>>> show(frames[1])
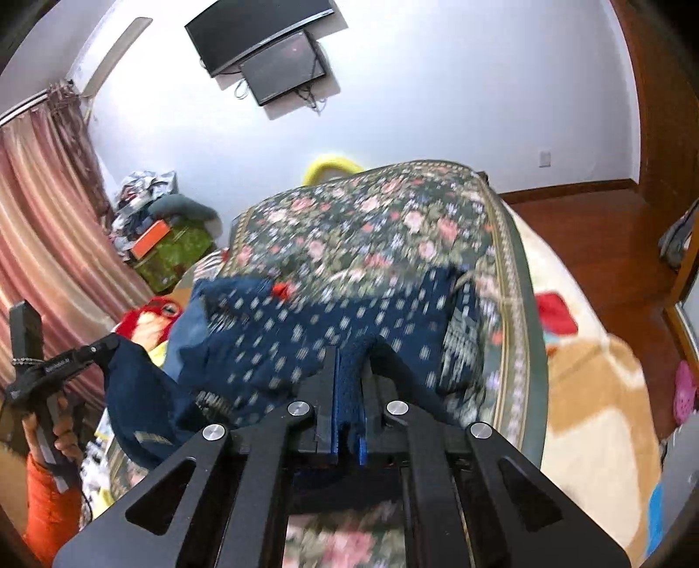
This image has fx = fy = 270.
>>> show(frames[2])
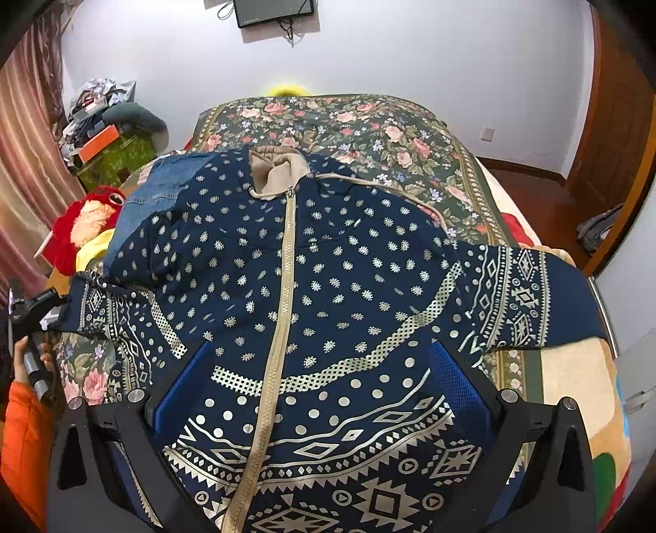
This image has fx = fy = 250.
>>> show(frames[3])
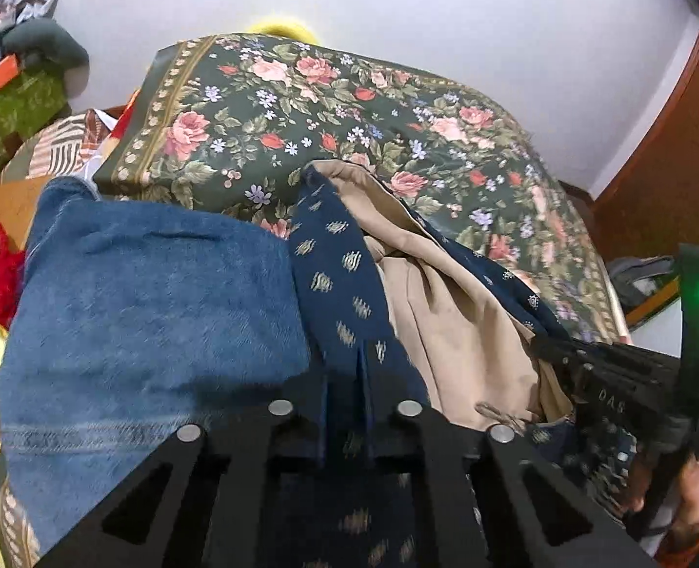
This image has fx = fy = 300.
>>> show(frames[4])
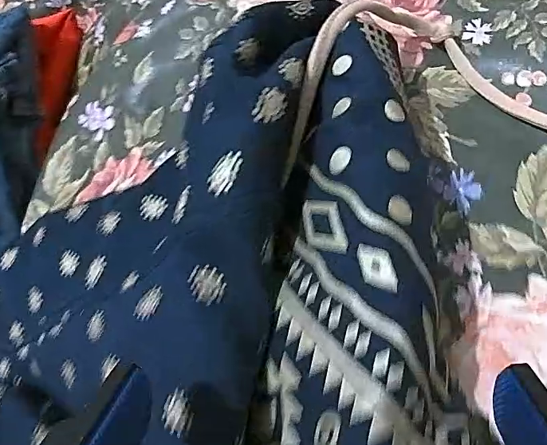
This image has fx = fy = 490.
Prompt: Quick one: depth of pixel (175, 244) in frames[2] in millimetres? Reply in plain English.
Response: Pixel (175, 244) in frames[2] sits about 275 millimeters away.

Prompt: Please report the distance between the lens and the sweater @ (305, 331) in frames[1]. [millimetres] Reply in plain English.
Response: 344 millimeters or so.

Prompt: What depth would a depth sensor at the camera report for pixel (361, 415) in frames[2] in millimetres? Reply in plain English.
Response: 153 millimeters from the camera.

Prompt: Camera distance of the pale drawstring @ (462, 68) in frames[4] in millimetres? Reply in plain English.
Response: About 190 millimeters from the camera.

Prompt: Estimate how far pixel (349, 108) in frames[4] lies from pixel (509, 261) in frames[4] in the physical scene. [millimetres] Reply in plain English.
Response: The distance is about 77 millimeters.

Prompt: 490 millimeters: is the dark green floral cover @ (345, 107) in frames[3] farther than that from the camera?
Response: nope

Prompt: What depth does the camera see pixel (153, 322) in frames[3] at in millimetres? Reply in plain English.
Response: Roughly 117 millimeters from the viewpoint.

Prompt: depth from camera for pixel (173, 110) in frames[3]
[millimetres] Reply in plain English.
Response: 224 millimeters, roughly.

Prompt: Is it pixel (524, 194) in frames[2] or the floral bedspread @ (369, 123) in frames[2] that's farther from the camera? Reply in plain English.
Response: The farther one is pixel (524, 194) in frames[2].

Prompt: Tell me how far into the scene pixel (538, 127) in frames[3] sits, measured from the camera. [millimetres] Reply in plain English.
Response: It's roughly 1170 millimeters from the lens.

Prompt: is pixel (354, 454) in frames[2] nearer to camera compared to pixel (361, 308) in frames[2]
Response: yep

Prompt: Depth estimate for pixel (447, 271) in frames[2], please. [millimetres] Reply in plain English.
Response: About 240 millimeters.

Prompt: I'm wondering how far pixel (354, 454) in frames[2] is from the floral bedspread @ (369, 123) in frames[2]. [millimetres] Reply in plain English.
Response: roughly 575 millimeters

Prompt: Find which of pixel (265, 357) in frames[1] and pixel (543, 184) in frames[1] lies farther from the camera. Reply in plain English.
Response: The more distant is pixel (543, 184) in frames[1].

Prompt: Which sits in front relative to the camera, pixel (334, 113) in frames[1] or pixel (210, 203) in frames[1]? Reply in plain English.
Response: The nearer one is pixel (334, 113) in frames[1].

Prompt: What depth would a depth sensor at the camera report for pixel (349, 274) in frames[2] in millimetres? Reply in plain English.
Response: It's roughly 273 millimeters from the lens.

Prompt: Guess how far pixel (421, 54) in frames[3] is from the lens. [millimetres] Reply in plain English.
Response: It's 886 millimeters away.

